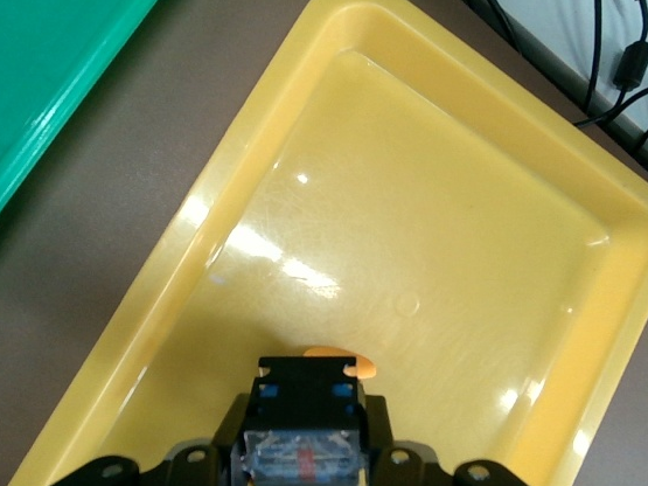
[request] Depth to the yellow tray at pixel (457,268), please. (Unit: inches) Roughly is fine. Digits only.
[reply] 11
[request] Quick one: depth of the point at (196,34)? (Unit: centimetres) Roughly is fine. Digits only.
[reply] 25
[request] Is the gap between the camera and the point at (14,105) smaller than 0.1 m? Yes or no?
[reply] no
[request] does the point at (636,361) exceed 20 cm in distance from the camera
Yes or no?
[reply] yes
